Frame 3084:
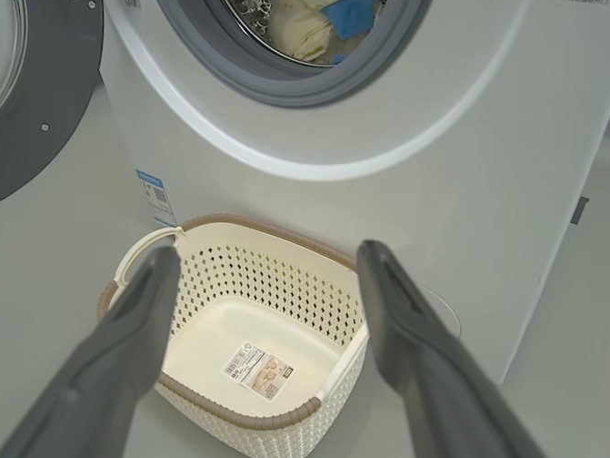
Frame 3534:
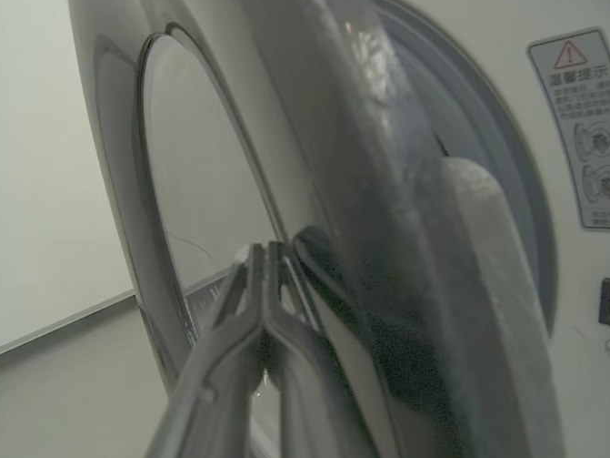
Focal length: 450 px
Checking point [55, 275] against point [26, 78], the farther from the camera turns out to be point [55, 275].
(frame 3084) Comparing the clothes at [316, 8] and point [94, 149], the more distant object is point [94, 149].
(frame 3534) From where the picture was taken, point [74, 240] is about 113.9cm away.
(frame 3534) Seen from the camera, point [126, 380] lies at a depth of 97.6cm.
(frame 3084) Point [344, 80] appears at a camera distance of 40.3cm.
